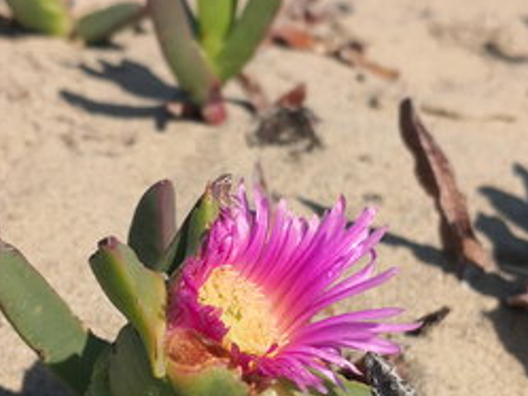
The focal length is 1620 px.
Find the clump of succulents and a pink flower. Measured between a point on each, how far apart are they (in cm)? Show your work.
Clump of succulents: at (208, 344), depth ≈ 53.5 cm
Pink flower: at (283, 293), depth ≈ 54.5 cm
Gap in the image plane ≈ 3.0 cm
Depth gap = 54.5 - 53.5 = 1.0 cm
Straight-line distance = sqrt(gap in the image plane^2 + depth gap^2) = sqrt(3.0^2 + 1.0^2) = 3.2 cm
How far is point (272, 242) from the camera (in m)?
0.546
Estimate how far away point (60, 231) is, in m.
0.819
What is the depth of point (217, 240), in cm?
54.4
